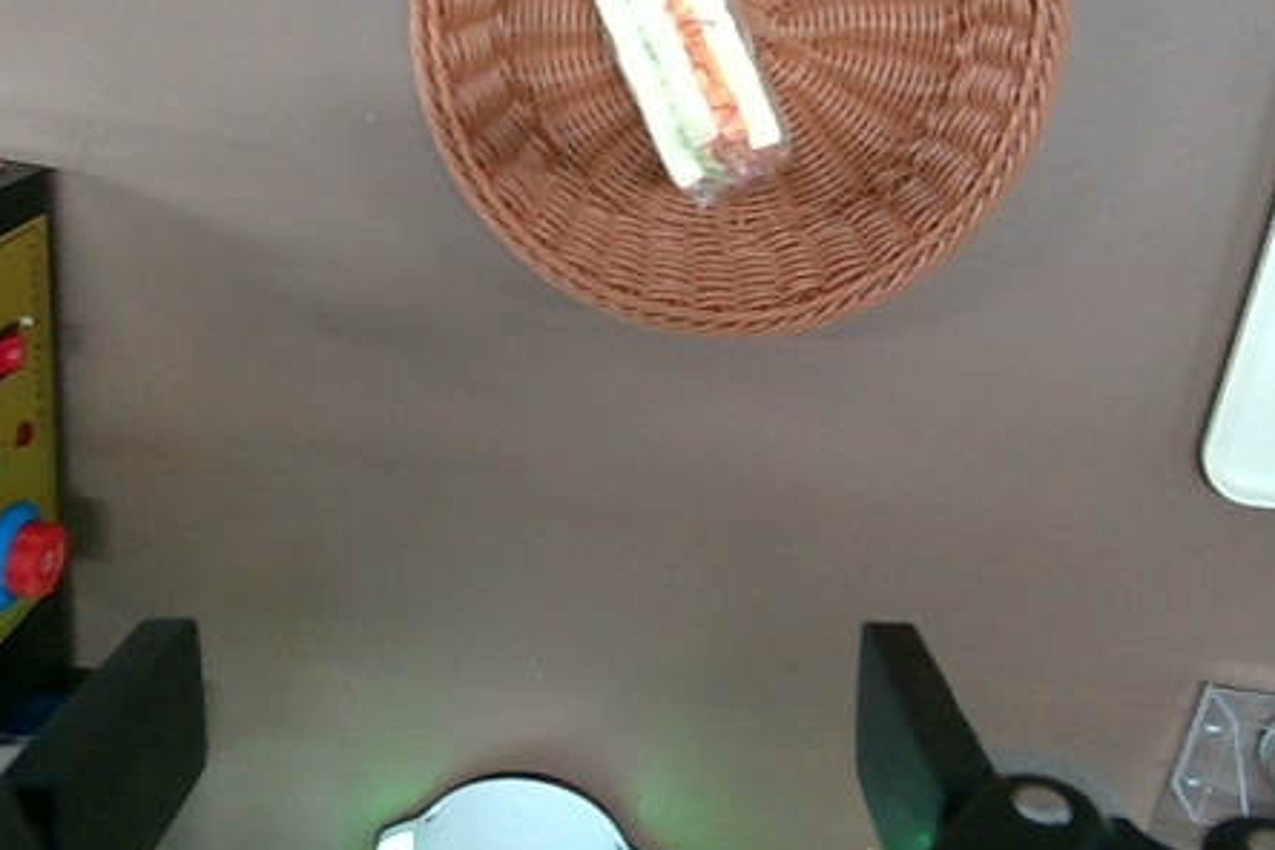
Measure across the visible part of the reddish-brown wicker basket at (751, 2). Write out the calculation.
Actual size ≈ 28.9 cm
Endpoints: (412, 2), (1063, 2)
Apparent size = 1063 - 412 = 651 px
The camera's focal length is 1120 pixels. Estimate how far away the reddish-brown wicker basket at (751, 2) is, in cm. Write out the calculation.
Distance from the camera = focal length · actual size / apparent size = 1120 · 28.9 / 651 = 49.7 cm
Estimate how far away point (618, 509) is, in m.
0.651
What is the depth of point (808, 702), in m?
0.690
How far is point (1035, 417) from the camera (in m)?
0.617
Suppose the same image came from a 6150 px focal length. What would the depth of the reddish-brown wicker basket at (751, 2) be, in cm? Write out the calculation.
Distance from the camera = focal length · actual size / apparent size = 6150 · 28.9 / 651 = 273.0 cm
